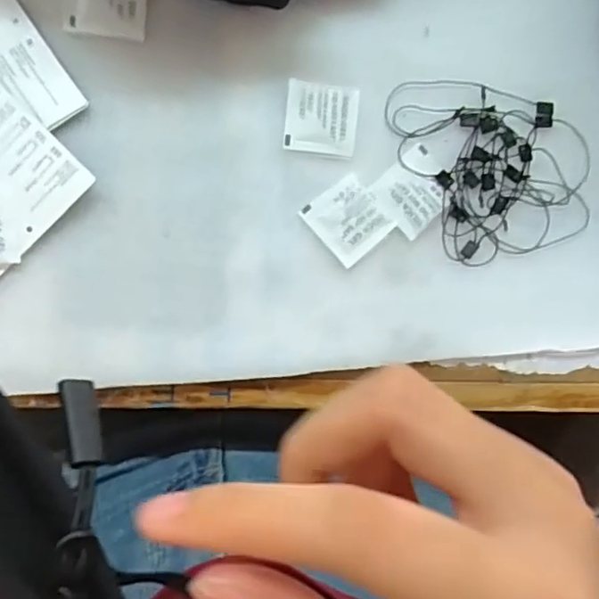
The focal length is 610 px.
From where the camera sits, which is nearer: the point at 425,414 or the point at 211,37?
the point at 425,414

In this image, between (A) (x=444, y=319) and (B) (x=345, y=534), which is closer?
(B) (x=345, y=534)

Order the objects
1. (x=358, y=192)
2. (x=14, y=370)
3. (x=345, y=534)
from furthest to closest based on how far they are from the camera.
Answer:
(x=358, y=192) > (x=14, y=370) > (x=345, y=534)

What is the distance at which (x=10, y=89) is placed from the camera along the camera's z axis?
321 mm

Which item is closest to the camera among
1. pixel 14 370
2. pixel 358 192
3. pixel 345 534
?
pixel 345 534

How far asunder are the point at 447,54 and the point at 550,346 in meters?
0.185

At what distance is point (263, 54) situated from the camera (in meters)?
0.347

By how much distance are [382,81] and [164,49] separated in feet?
0.409

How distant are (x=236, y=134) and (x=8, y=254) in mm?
137

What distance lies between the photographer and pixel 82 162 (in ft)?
1.081

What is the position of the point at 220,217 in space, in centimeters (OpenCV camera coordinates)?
(-4.4, -4.6, 34.1)

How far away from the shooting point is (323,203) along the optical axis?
0.348 meters

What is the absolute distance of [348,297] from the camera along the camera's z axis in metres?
0.348

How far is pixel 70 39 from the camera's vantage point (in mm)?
332

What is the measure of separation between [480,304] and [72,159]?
0.242 metres

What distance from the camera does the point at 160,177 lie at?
33.6 cm

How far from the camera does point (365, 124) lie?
13.92 inches

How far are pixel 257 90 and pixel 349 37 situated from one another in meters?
0.062

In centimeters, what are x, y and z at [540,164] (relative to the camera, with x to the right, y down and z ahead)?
(14.4, -8.0, 36.6)

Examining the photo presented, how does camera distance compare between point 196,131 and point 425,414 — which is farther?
point 196,131

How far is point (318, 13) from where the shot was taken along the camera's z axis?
35.0 cm

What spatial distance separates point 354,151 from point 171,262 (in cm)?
12.1

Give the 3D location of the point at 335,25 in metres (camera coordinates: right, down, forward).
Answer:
(0.021, -0.156, 0.351)
